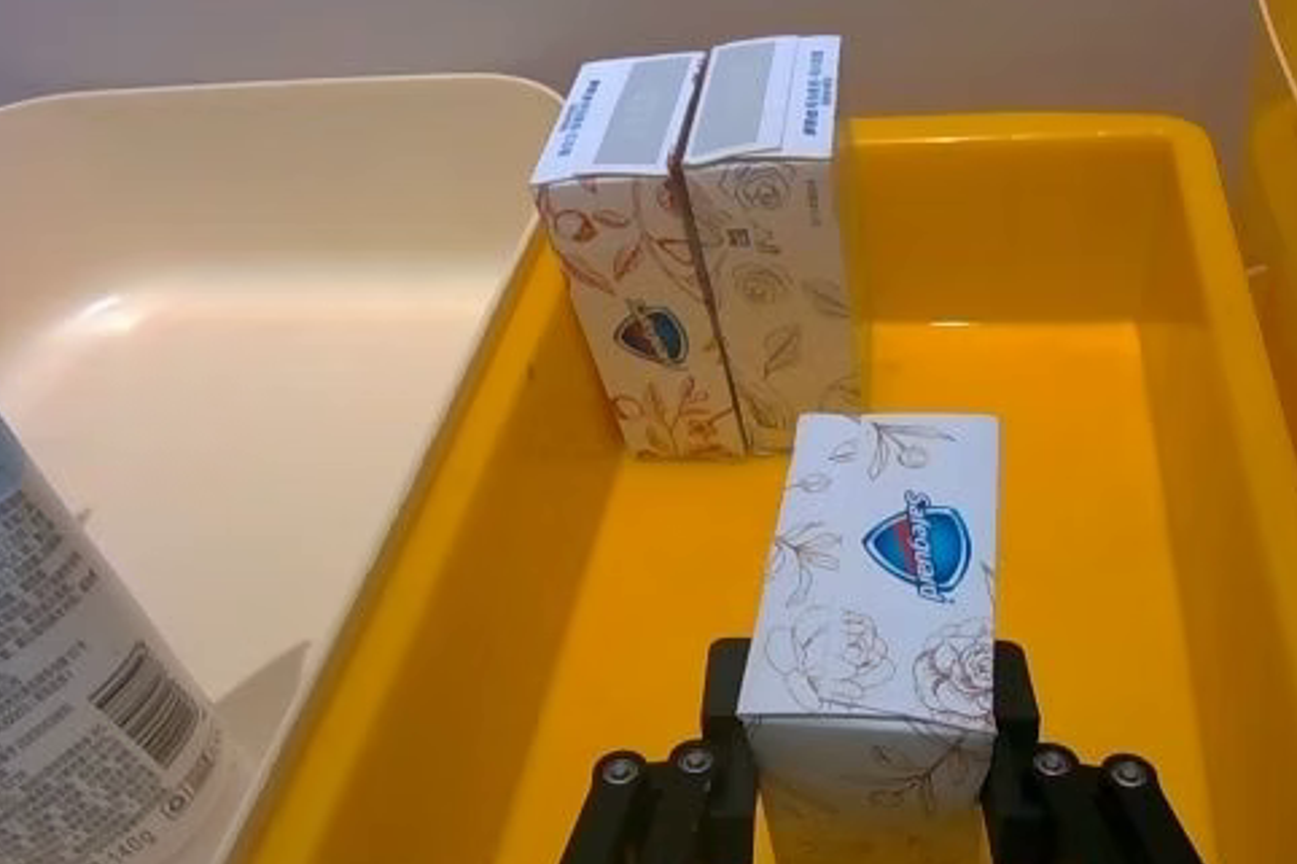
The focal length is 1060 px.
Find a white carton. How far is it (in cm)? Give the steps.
Position in the image: (881, 588)
Opposite edges: (753, 652), (992, 658)
Size in pixels = sqrt((992 - 753)**2 + (658 - 652)**2) = 239 px
True size ~ 3.4 cm
Depth = focal length * true size / size in pixels = 1060 * 3.4 / 239 = 15.1 cm
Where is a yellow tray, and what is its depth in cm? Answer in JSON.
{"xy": [1123, 496], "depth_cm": 29.4}
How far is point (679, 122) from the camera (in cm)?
25.7
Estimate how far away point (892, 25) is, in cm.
31.6
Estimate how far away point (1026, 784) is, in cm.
14.8
